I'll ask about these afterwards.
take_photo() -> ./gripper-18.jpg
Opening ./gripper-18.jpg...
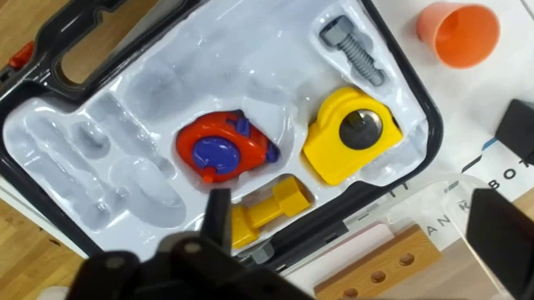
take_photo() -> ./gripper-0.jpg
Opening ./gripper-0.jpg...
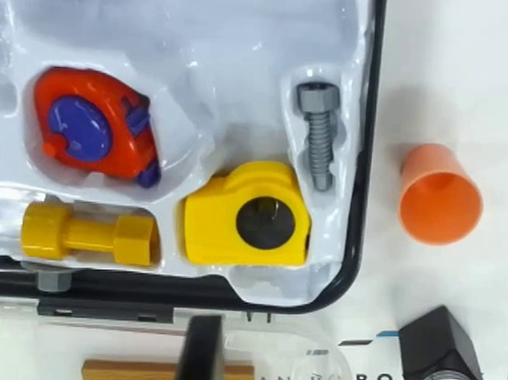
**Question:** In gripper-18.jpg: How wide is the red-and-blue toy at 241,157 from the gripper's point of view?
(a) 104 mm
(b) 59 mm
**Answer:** b

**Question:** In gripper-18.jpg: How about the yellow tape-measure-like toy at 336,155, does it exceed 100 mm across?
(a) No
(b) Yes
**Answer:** a

